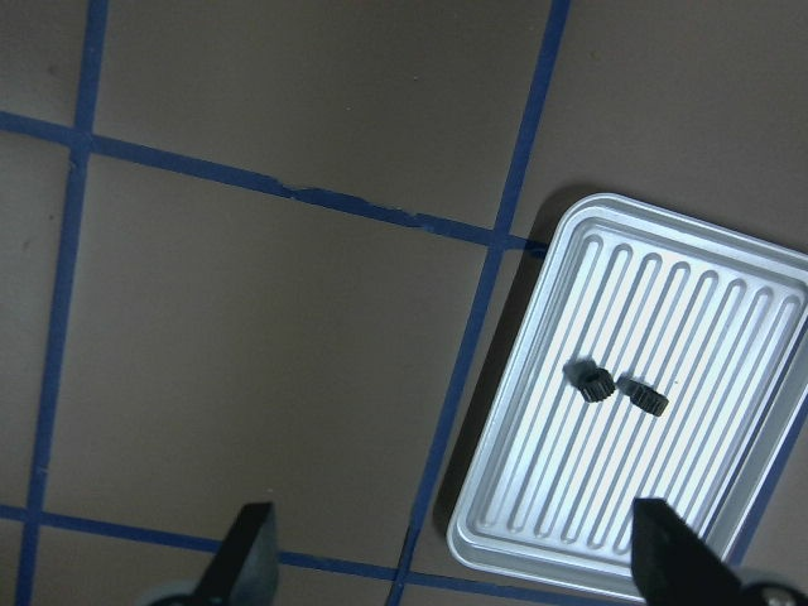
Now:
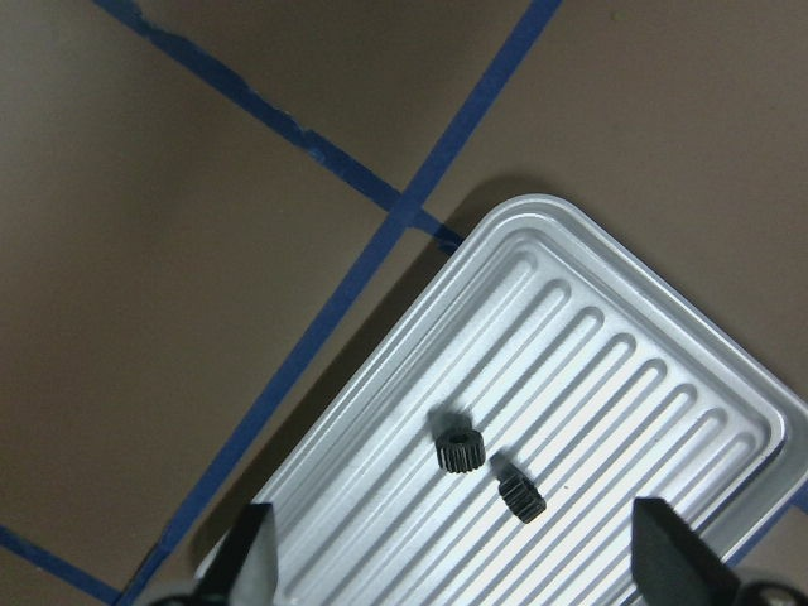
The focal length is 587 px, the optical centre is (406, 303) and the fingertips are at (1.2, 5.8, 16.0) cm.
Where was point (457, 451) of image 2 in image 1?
[595, 386]
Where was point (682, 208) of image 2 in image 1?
[688, 162]
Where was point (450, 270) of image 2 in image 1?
[546, 268]
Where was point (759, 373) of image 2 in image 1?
[785, 253]
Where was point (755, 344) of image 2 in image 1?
[774, 232]
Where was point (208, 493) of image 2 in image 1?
[432, 479]
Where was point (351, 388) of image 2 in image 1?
[507, 372]
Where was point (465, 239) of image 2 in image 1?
[549, 244]
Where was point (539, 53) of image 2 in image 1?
[553, 99]
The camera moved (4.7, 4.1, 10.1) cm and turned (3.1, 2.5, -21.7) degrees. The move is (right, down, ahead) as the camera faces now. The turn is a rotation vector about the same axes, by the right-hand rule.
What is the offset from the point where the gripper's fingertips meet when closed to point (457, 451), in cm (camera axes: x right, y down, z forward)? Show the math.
In image 1: (595, 386)
Lens distortion: small
With the camera's turn undone = (595, 386) rotated by (-3.1, -2.5, 21.7) degrees = (520, 476)
Parallax in x = 520 - 457 = 63 px
Pixels from centre = 520 - 406 = 114 px
Depth = (focal length * move right - pixels from centre * move ahead) / parallax = (587 * 4.7 - 114 * 10.1) / 63 = (2758.9 - 1151.4) / 63 = 1607.5 / 63 = 25.5 cm
Right of the camera = (x - centre x) * depth / focal length = (457 - 406) * 25.5 / 587 = 2.2 cm
Down from the camera = (y - centre y) * depth / focal length = (451 - 303) * 25.5 / 587 = 6.4 cm
Offset = (right, down, depth) - fingertips = (2.2, 6.4, 25.5) - (1.2, 5.8, 16.0) = (1.0, 0.6, 9.5) cm
Between the fingers? no
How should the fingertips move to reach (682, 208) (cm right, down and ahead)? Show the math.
In image 1: (688, 162)
Lens distortion: small
With the camera's turn undone = (688, 162) rotated by (-3.1, -2.5, 21.7) degrees = (681, 303)
Parallax in y = 303 - 208 = 95 px
Pixels from centre = 303 - 303 = 0 px
Depth = (focal length * move down - pixels from centre * move ahead) / parallax = (587 * 4.1 - 0 * 10.1) / 95 = (2406.7 - 0) / 95 = 2406.7 / 95 = 25.3 cm
Right of the camera = (x - centre x) * depth / focal length = (682 - 406) * 25.3 / 587 = 11.9 cm
Down from the camera = (y - centre y) * depth / focal length = (208 - 303) * 25.3 / 587 = -4.1 cm
Offset = (right, down, depth) - fingertips = (11.9, -4.1, 25.3) - (1.2, 5.8, 16.0) = (10.7, -9.9, 9.3) cm
Between the fingers? no
